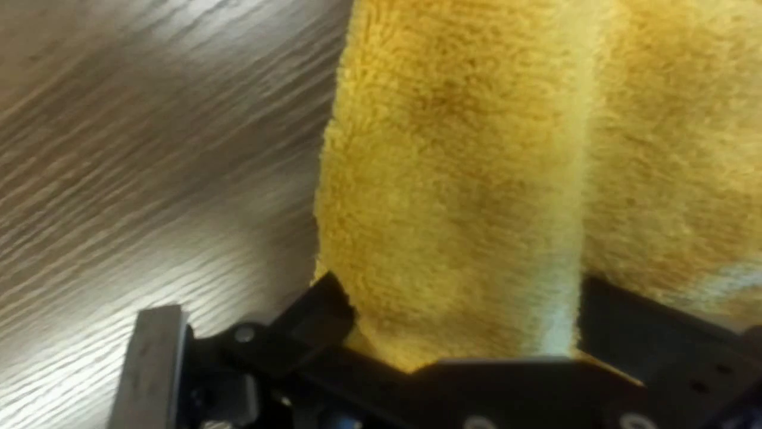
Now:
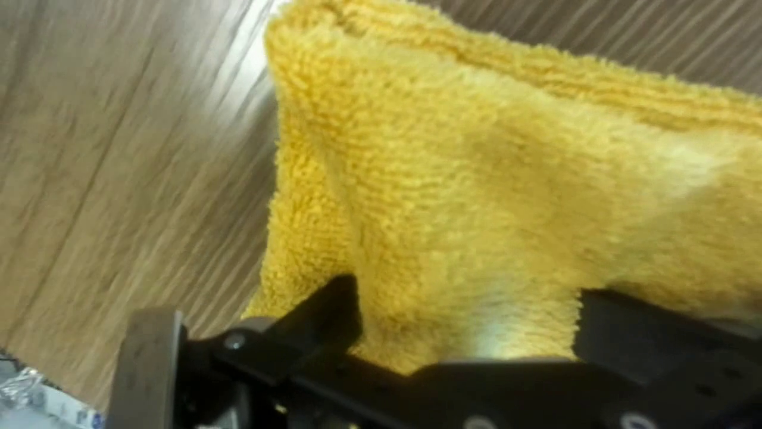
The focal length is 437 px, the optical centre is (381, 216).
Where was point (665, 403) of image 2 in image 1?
on the gripper
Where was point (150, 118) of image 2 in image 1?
out of view
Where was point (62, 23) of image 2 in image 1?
out of view
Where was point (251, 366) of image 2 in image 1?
on the gripper
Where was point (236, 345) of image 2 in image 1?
on the gripper
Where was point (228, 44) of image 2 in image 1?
out of view
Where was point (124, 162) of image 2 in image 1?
out of view
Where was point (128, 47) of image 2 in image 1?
out of view
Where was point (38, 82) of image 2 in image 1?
out of view
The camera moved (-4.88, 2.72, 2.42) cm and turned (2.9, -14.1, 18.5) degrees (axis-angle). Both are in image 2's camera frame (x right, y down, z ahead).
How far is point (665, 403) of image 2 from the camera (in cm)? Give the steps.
Match in image 1: it moves with the camera, so can't triangulate
Depth ≈ 7.3 cm
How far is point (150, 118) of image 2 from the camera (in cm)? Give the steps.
Match in image 1: out of view, so can't triangulate
Depth ≈ 14.0 cm
